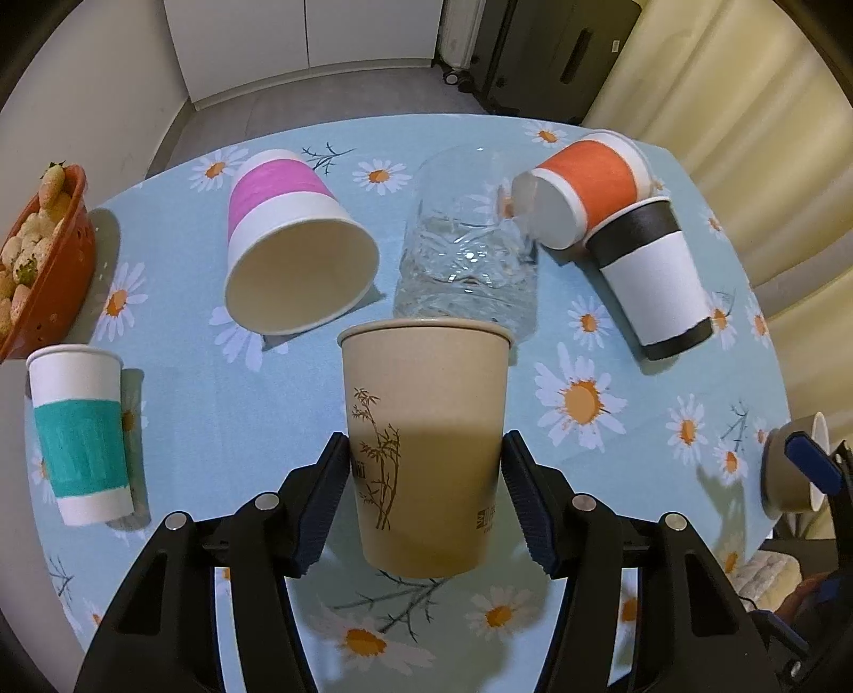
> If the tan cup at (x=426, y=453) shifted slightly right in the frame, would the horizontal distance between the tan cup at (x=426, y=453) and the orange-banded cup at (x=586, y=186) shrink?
yes
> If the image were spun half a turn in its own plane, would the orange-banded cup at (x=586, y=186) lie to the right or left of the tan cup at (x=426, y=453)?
left
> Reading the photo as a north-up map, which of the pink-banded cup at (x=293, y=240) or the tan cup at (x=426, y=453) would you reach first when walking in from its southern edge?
the tan cup
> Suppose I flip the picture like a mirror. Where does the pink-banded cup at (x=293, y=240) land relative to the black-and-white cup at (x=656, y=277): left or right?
right
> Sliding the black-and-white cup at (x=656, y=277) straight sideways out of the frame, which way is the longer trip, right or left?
left
